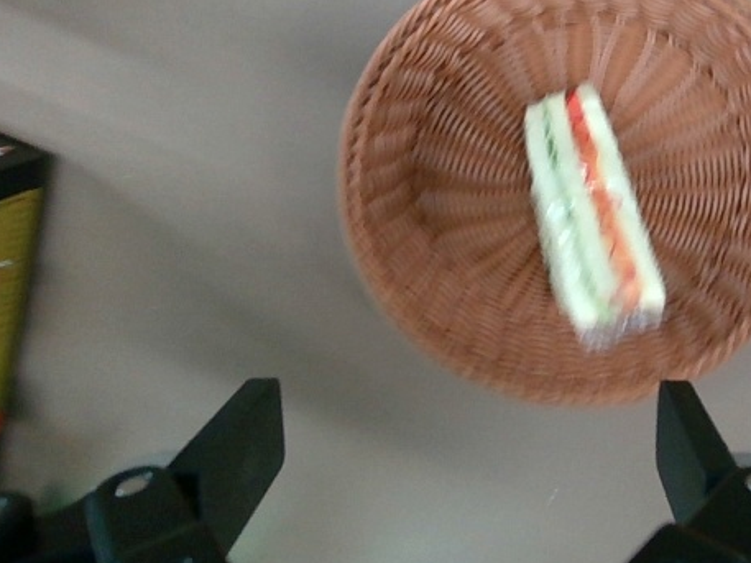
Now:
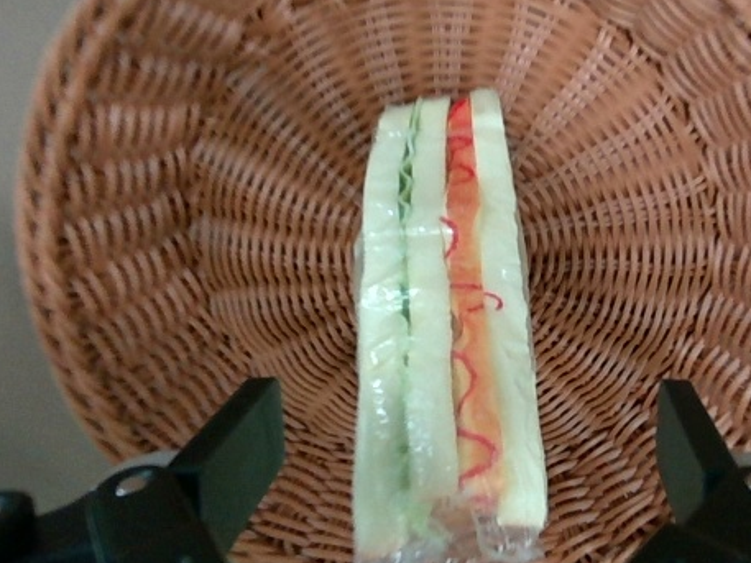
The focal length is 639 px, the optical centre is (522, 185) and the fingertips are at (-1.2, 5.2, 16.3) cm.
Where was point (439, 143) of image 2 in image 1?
[564, 121]
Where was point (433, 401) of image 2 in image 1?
[596, 254]
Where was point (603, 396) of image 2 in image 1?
[689, 262]
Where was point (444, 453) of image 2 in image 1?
[608, 277]
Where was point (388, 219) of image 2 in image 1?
[548, 169]
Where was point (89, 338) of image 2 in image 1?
[375, 237]
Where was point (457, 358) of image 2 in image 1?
[603, 234]
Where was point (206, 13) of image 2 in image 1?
[418, 72]
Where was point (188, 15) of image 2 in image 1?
[410, 75]
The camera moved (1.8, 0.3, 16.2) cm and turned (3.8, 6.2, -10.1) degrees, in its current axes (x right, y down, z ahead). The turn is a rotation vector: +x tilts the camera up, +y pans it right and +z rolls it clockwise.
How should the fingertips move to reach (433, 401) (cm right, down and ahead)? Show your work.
Same point in image 1: (596, 254)
Lens distortion: small
Corrected for the turn = (596, 254) rotated by (-3.8, -6.2, 10.1) degrees = (510, 302)
Parallax in y = 302 - 401 = -99 px
Pixels from centre = 302 - 185 = 117 px
Depth = (focal length × move down - pixels from centre × move ahead) / parallax = (639 × 0.3 - 117 × 16.2) / (-99) = (191.7 - 1895.4) / (-99) = -1703.7 / (-99) = 17.2 cm
Right of the camera = (x - centre x) × depth / focal length = (433 - 522) × 17.2 / 639 = -2.4 cm
Down from the camera = (y - centre y) × depth / focal length = (401 - 185) × 17.2 / 639 = 5.8 cm
From the fingertips = (right, down, depth) - fingertips = (-2.4, 5.8, 17.2) - (-1.2, 5.2, 16.3) = (-1.2, 0.6, 0.9) cm
Is that point where the fingertips would close? maybe
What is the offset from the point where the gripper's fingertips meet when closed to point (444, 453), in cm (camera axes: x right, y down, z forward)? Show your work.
Same point in image 1: (608, 277)
Lens distortion: small
Corrected for the turn = (608, 277) rotated by (-3.8, -6.2, 10.1) degrees = (518, 327)
Parallax in y = 327 - 453 = -126 px
Pixels from centre = 327 - 185 = 142 px
Depth = (focal length × move down - pixels from centre × move ahead) / parallax = (639 × 0.3 - 142 × 16.2) / (-126) = (191.7 - 2300.4) / (-126) = -2108.7 / (-126) = 16.7 cm
Right of the camera = (x - centre x) × depth / focal length = (444 - 522) × 16.7 / 639 = -2.0 cm
Down from the camera = (y - centre y) × depth / focal length = (453 - 185) × 16.7 / 639 = 7.0 cm
From the fingertips = (right, down, depth) - fingertips = (-2.0, 7.0, 16.7) - (-1.2, 5.2, 16.3) = (-0.8, 1.8, 0.4) cm
Is that point where the fingertips would close? no
